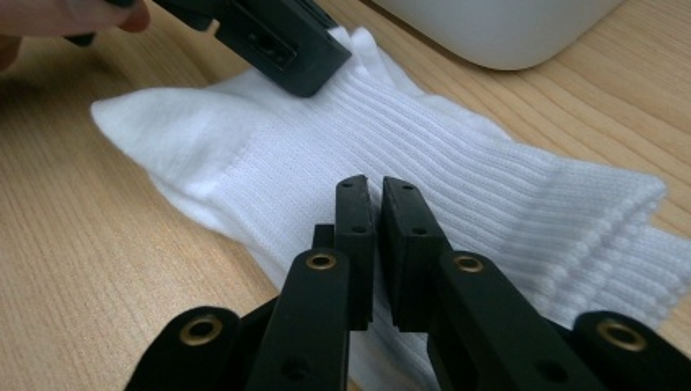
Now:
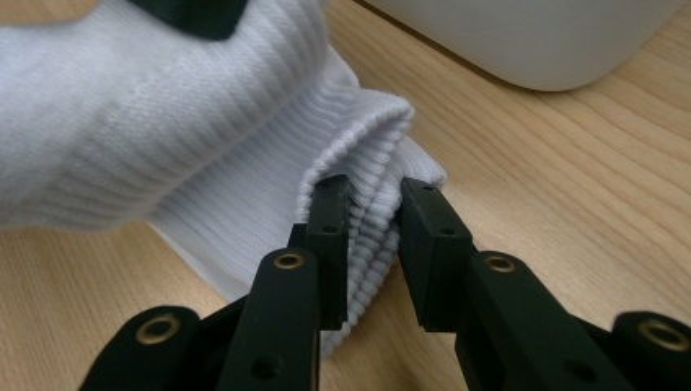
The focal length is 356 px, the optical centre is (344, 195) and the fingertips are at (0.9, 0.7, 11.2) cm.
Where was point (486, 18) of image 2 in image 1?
out of view
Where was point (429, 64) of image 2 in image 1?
[395, 40]
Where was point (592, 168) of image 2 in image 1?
[535, 139]
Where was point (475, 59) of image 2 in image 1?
[436, 36]
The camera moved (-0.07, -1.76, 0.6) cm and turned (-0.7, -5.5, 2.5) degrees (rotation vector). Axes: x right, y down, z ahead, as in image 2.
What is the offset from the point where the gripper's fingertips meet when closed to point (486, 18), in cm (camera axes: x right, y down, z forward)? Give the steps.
Same point in image 1: out of view, so can't triangulate
Depth ~ 12.2 cm
Right of the camera = (x - centre x) * depth / focal length = (486 - 344) * 12.2 / 356 = 4.9 cm
Down from the camera = (y - centre y) * depth / focal length = (18 - 195) * 12.2 / 356 = -6.1 cm
Offset = (right, down, depth) - fingertips = (4.9, -6.1, 12.2) - (0.9, 0.7, 11.2) = (4.0, -6.8, 1.0) cm
Between the fingers? no
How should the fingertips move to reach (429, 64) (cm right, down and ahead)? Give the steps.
Same point in image 1: (395, 40)
Lens distortion: small
With the camera's turn undone = (395, 40) rotated by (0.7, 5.5, -2.5) degrees = (424, 29)
Parallax in y = 29 - 64 = -35 px
Pixels from centre = 29 - 195 = -166 px
Depth = (focal length * move down - pixels from centre * move ahead) / parallax = (356 * (-1.76) - (-166) * 0.6) / (-35) = (-626.56 - (-99.6)) / (-35) = -526.96 / (-35) = 15.1 cm
Right of the camera = (x - centre x) * depth / focal length = (429 - 344) * 15.1 / 356 = 3.6 cm
Down from the camera = (y - centre y) * depth / focal length = (64 - 195) * 15.1 / 356 = -5.6 cm
Offset = (right, down, depth) - fingertips = (3.6, -5.6, 15.1) - (0.9, 0.7, 11.2) = (2.7, -6.3, 3.9) cm
Between the fingers? no
